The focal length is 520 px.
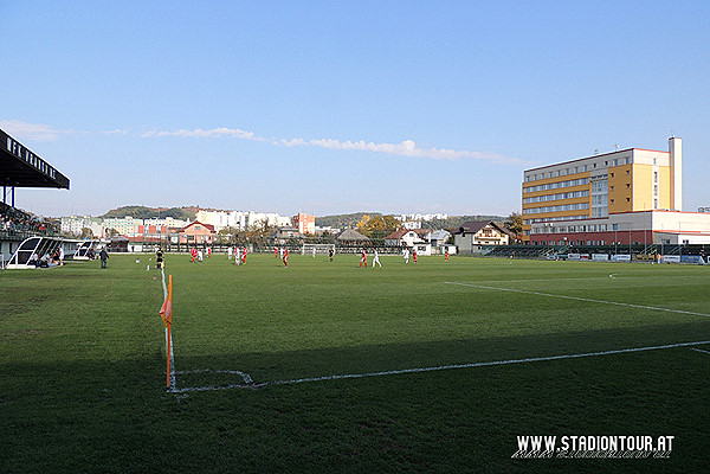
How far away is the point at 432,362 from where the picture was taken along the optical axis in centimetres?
804

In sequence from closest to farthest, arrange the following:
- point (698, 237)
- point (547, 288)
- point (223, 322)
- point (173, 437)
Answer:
point (173, 437) < point (223, 322) < point (547, 288) < point (698, 237)

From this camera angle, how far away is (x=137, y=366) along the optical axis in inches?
301

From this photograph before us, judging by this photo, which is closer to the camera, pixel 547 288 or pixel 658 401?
pixel 658 401

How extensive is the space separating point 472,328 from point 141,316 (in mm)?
8075

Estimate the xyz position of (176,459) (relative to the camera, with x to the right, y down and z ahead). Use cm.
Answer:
(-151, 188, 439)

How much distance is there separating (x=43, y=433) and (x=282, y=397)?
2.41 meters

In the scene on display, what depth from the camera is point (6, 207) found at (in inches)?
1724

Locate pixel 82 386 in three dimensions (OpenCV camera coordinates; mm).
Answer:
(-3420, 1877, 6508)

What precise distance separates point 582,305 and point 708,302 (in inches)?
173

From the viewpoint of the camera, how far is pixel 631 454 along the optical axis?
15.4ft

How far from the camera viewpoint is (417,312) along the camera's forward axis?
46.4 ft

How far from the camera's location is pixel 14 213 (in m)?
46.1

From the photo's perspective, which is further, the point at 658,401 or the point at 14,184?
the point at 14,184

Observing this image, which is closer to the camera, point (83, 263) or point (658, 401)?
point (658, 401)

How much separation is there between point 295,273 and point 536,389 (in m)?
27.1

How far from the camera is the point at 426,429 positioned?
512cm

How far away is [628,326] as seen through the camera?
38.9 ft

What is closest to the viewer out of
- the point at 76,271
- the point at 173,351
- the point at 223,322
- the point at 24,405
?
the point at 24,405

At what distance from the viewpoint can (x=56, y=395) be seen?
20.1 ft

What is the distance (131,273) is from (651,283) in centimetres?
2828

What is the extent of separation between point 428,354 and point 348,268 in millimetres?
32246

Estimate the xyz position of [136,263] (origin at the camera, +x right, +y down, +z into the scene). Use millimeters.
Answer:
(-18546, 2262, 44094)
